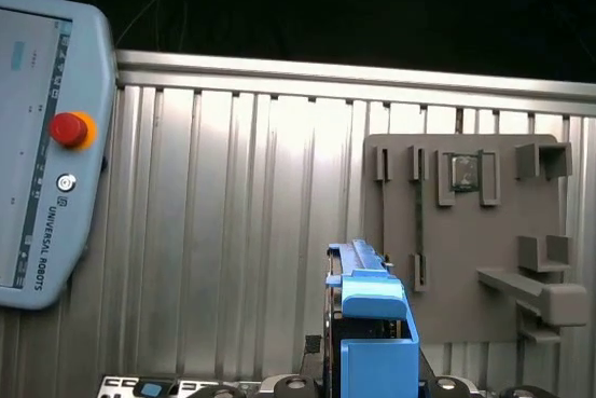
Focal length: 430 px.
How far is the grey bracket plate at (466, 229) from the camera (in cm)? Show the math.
True size ≈ 21.7 cm
Edges: (462, 135), (462, 341)
Size in pixels = 341 - 135 = 206 px
Distance = focal length * true size / size in pixels = 430 * 21.7 / 206 = 45.3 cm
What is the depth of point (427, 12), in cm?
131.1
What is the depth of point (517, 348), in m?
0.455
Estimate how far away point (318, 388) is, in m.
0.106
